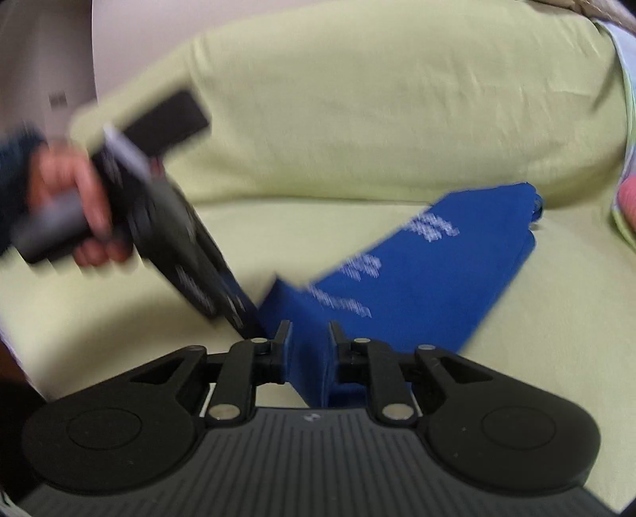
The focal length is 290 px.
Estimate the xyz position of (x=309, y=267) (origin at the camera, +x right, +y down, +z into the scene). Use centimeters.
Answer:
(-0.4, 1.2, 43.7)

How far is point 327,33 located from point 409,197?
0.38 meters

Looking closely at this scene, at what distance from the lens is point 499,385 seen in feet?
0.20

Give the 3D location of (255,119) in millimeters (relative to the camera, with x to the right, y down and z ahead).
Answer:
(-130, -319, 629)

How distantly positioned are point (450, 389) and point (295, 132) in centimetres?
63.0

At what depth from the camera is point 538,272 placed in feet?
1.04

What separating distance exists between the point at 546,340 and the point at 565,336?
2.8 centimetres

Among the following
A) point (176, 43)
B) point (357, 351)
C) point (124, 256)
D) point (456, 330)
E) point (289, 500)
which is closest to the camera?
point (289, 500)

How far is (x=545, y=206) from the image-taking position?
0.48 meters

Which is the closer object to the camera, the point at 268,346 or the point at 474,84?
the point at 268,346

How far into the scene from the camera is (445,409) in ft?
0.18

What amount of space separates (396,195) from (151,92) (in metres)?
0.79

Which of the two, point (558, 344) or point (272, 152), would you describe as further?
point (272, 152)

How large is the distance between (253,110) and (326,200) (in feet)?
0.89

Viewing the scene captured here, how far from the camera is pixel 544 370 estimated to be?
0.20 metres

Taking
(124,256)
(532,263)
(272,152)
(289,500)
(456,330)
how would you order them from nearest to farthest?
(289,500)
(124,256)
(456,330)
(532,263)
(272,152)

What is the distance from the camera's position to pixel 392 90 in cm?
49.1

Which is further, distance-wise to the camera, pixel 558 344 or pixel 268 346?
pixel 558 344

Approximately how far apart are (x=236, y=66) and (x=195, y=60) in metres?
0.16

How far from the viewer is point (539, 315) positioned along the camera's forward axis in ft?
0.85

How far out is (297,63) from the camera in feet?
1.75

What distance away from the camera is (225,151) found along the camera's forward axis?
697 millimetres

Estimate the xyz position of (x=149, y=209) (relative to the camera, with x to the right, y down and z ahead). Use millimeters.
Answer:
(-105, -32, 172)
